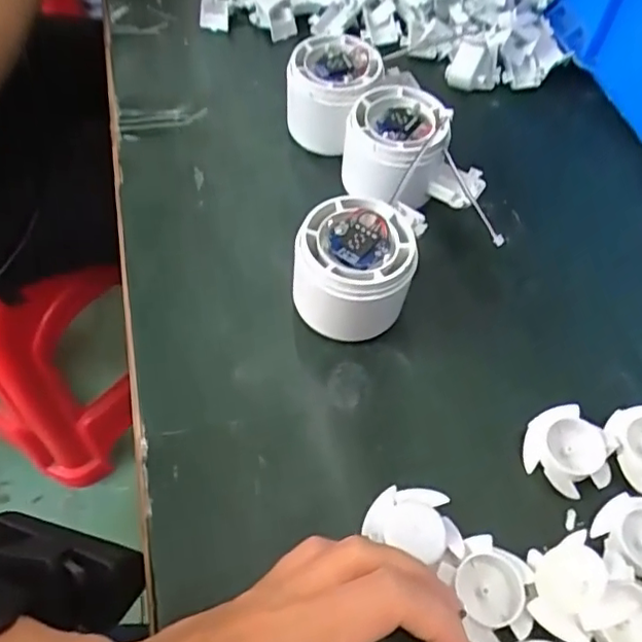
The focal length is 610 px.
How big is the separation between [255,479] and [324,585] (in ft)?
0.247

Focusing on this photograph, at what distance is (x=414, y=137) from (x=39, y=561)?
278 mm

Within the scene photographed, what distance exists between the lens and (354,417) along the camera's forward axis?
0.975 feet

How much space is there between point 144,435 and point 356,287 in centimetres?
12.3

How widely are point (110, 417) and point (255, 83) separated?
63.1 centimetres

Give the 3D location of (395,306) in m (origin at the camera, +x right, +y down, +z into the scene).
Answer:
(0.038, -0.008, 0.312)

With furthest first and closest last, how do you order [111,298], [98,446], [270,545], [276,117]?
[111,298] > [98,446] > [276,117] > [270,545]

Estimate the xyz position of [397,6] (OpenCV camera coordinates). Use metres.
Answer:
(0.059, -0.241, 0.470)

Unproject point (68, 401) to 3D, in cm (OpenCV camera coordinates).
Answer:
(-35.2, 11.3, 85.6)

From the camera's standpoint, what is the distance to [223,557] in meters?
0.263

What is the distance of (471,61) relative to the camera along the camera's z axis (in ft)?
1.425

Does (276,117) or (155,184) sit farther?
(276,117)

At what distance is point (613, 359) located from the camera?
320 mm

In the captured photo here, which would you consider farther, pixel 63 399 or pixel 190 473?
pixel 63 399

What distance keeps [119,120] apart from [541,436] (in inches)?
12.62

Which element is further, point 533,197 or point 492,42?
point 492,42

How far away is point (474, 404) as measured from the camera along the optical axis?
0.310 meters

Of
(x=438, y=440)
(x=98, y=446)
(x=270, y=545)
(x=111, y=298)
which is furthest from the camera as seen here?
(x=111, y=298)

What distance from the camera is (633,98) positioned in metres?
0.416

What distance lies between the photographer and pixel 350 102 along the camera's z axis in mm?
357

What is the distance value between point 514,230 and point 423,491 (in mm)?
179

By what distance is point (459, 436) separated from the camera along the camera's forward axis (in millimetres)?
299

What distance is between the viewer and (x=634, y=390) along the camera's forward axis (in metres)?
0.308
